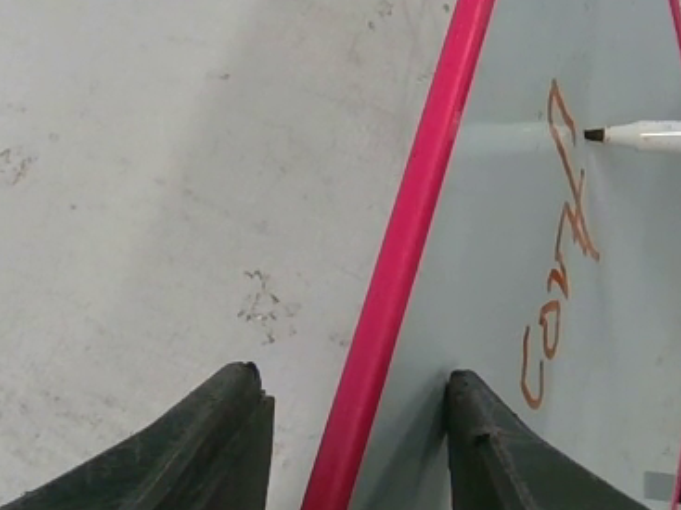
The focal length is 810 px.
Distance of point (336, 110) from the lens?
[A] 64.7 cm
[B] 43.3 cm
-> B
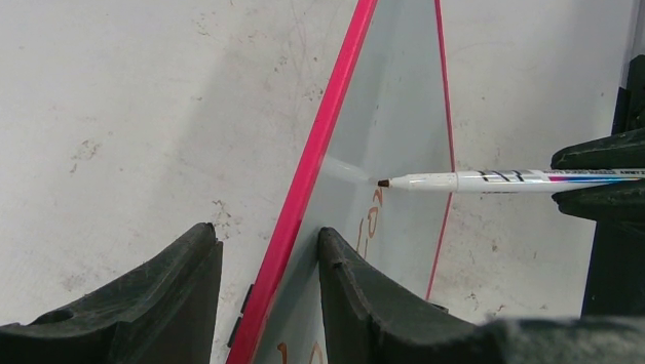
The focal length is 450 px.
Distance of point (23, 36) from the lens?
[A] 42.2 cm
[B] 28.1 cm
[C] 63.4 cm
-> A
